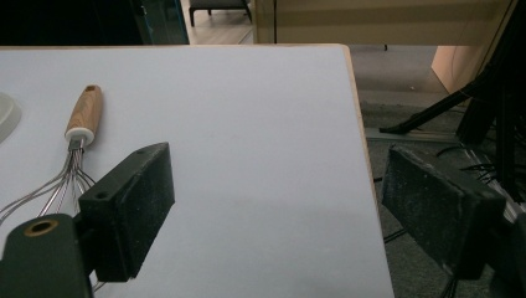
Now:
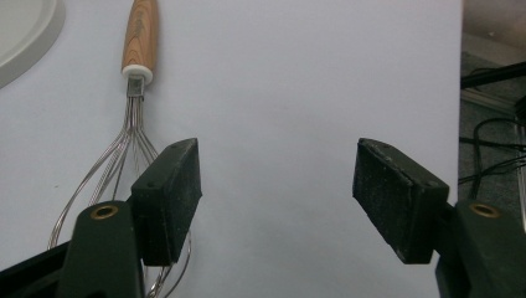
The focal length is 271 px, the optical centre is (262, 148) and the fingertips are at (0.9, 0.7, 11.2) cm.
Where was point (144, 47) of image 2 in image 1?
[86, 116]
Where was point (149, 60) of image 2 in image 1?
[90, 124]
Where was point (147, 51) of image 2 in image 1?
[88, 118]
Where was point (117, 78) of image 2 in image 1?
[61, 147]
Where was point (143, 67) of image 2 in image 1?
[84, 129]
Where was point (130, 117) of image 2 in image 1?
[70, 161]
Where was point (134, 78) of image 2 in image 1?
[76, 139]
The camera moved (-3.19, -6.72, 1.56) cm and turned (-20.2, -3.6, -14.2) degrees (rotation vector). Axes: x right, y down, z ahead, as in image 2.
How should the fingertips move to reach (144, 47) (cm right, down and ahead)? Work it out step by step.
Same point in image 1: (86, 116)
Lens distortion: small
With the camera's turn undone = (86, 116) rotated by (20.2, 3.6, 14.2) degrees = (113, -32)
Parallax in y = -32 − 47 = -79 px
Pixels from centre = -32 − 148 = -180 px
Depth = (focal length × move down − pixels from centre × move ahead) / parallax = (271 × (-6.72) − (-180) × 1.56) / (-79) = (-1821.12 − (-280.8)) / (-79) = -1540.32 / (-79) = 19.5 cm
Right of the camera = (x − centre x) × depth / focal length = (144 − 262) × 19.5 / 271 = -8.5 cm
Down from the camera = (y − centre y) × depth / focal length = (47 − 148) × 19.5 / 271 = -7.3 cm
Offset = (right, down, depth) − fingertips = (-8.5, -7.3, 19.5) − (0.9, 0.7, 11.2) = (-9.4, -8.0, 8.3) cm
Between the fingers? no
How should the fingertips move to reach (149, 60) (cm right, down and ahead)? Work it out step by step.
Same point in image 1: (90, 124)
Lens distortion: small
With the camera's turn undone = (90, 124) rotated by (20.2, 3.6, 14.2) degrees = (117, -21)
Parallax in y = -21 − 60 = -81 px
Pixels from centre = -21 − 148 = -169 px
Depth = (focal length × move down − pixels from centre × move ahead) / parallax = (271 × (-6.72) − (-169) × 1.56) / (-81) = (-1821.12 − (-263.64)) / (-81) = -1557.48 / (-81) = 19.2 cm
Right of the camera = (x − centre x) × depth / focal length = (149 − 262) × 19.2 / 271 = -8.0 cm
Down from the camera = (y − centre y) × depth / focal length = (60 − 148) × 19.2 / 271 = -6.2 cm
Offset = (right, down, depth) − fingertips = (-8.0, -6.2, 19.2) − (0.9, 0.7, 11.2) = (-8.9, -6.9, 8.0) cm
Between the fingers? no
